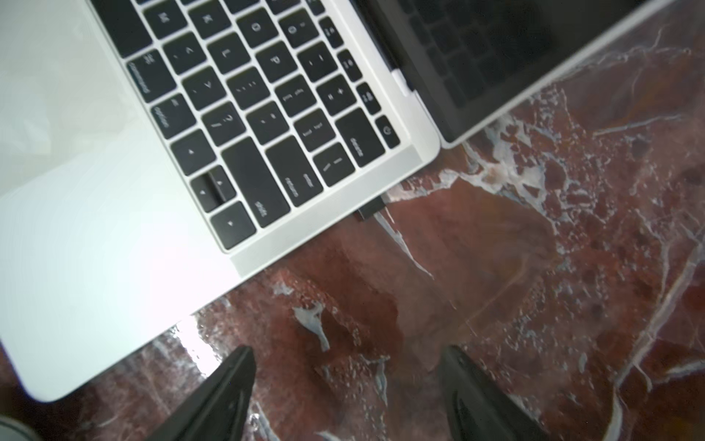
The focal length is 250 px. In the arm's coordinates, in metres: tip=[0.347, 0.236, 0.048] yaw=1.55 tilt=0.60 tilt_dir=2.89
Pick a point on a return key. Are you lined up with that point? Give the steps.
Return key: at (298, 182)
Where the gripper would land, going straight down: (338, 329)
Offset right in the image ≈ -0.021 m
Offset up in the image ≈ 0.070 m
Image right, in the arm's axes = (cos(yaw), sin(yaw)) = (cos(1.55), sin(1.55)) = (0.021, 1.000)
Image up, in the arm's axes = (-sin(yaw), cos(yaw)) = (-1.000, 0.021)
Move = offset right × image right + offset up × image up = -0.021 × (0.021, 1.000) + 0.070 × (-1.000, 0.021) = (-0.070, -0.020) m
Target = tip + move = (0.347, 0.236) + (-0.070, -0.020) = (0.277, 0.216) m
Length of the move = √((-0.070)² + (-0.020)²) = 0.073 m
Lined up (within 0.02 m)? 0.073 ≥ 0.02, so no
